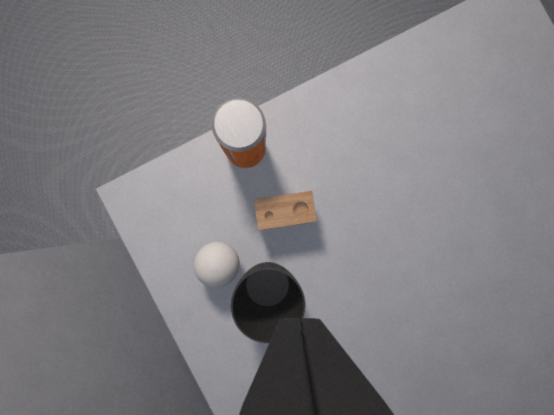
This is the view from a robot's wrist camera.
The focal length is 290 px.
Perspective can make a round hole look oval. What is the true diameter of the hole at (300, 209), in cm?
2 cm.
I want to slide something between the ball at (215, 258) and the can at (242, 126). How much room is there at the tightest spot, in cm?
12 cm.
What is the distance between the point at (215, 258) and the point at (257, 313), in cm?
11 cm.
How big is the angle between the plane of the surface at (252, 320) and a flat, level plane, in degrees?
86°.
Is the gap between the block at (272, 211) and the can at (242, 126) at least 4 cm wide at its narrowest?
Yes.
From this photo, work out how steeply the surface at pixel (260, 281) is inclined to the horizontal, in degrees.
0°.
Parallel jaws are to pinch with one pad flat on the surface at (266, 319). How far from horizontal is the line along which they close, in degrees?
6°.
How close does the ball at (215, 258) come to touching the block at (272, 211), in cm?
5 cm.
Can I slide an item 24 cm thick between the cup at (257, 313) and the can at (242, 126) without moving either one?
No.
